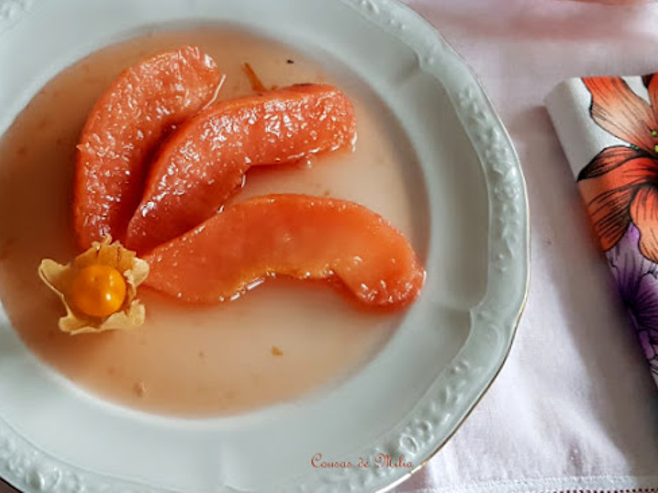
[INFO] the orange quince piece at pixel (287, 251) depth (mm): 390
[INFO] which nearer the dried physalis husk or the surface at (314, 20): dried physalis husk
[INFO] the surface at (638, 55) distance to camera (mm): 477
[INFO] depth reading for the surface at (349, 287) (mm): 392
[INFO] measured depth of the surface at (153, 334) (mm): 381
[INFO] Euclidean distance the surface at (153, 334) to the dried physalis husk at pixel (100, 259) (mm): 30
